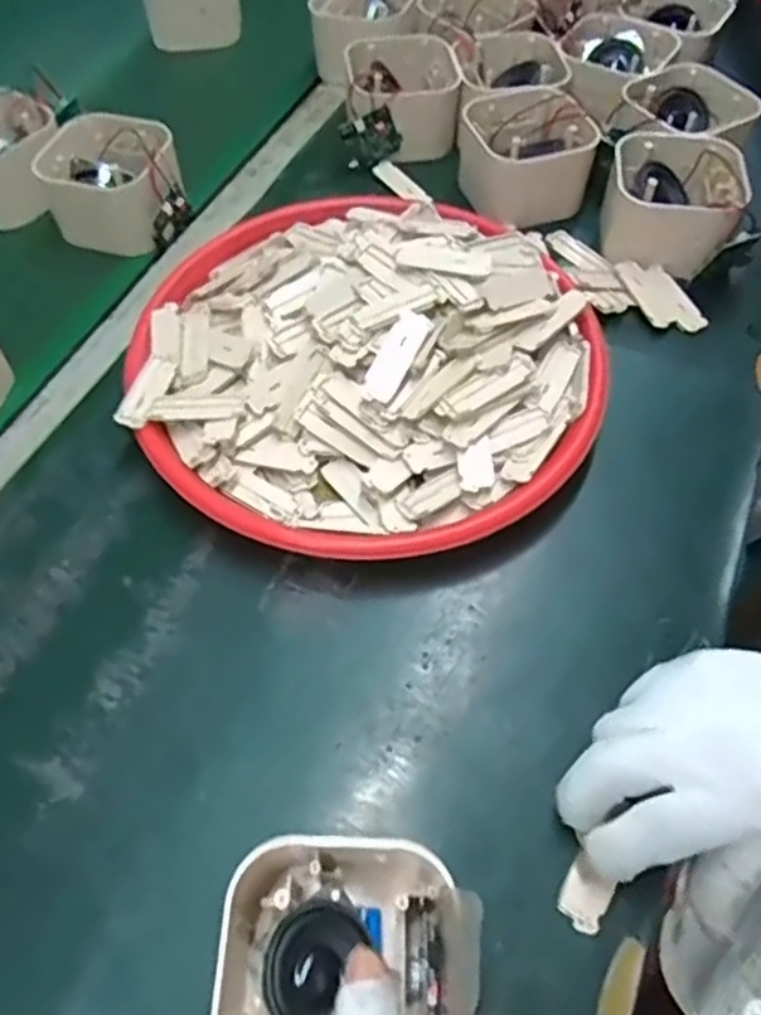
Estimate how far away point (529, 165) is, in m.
0.56
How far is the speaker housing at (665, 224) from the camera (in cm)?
55.5
